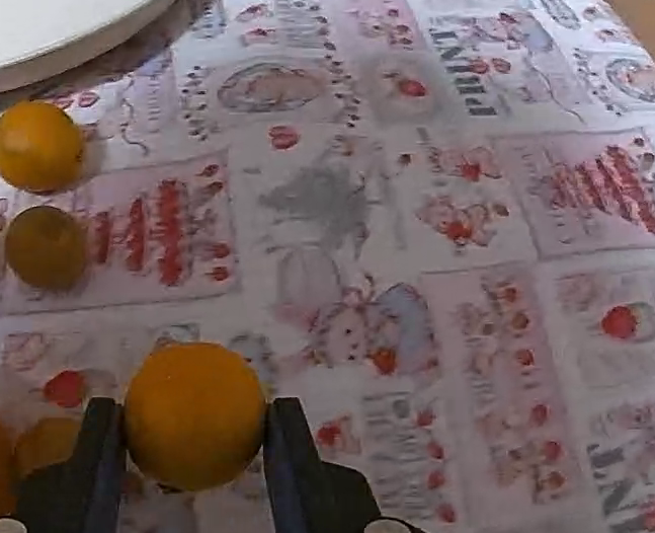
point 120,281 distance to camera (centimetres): 17
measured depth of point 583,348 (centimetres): 17
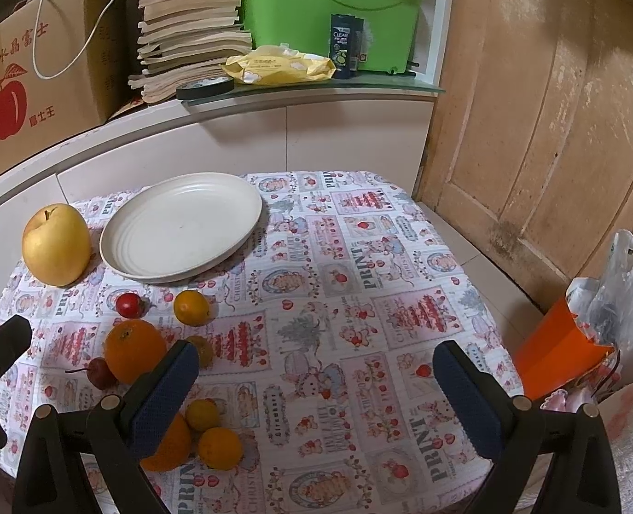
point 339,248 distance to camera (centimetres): 29
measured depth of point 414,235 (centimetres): 30
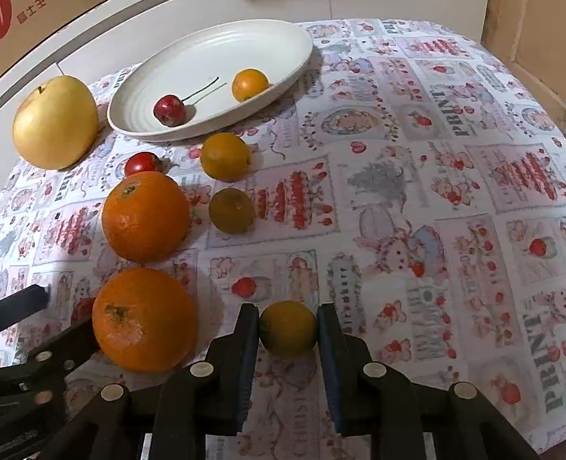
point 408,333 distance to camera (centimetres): 12
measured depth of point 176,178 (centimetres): 20
